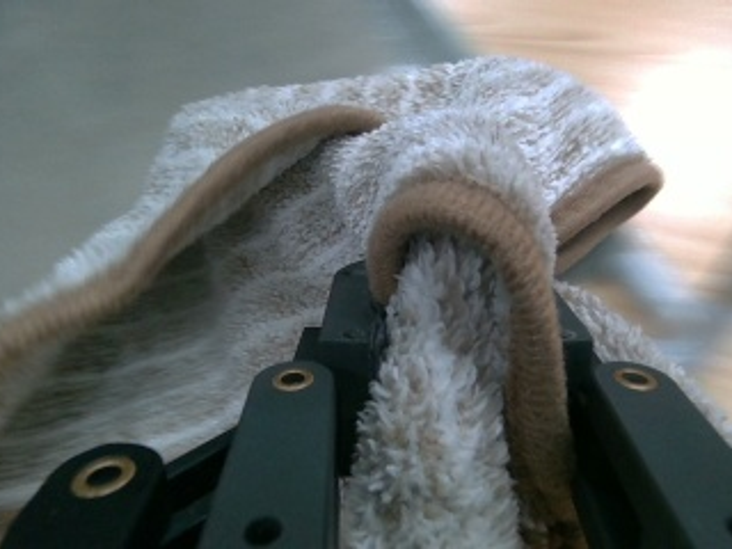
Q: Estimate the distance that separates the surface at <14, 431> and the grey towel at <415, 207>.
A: About 94 mm.
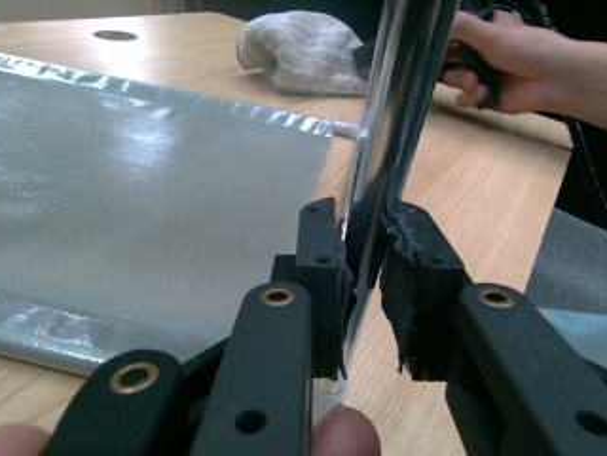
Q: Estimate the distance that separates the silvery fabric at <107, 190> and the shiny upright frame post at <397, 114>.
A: About 210 mm.
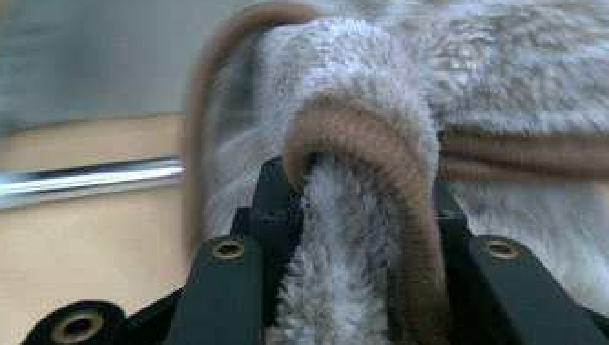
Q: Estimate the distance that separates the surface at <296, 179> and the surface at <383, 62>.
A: About 29 mm.
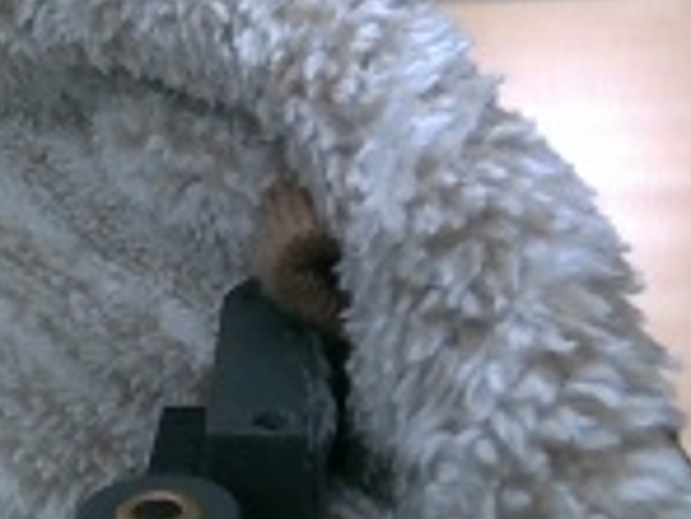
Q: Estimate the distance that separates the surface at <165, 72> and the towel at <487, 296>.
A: About 39 mm.
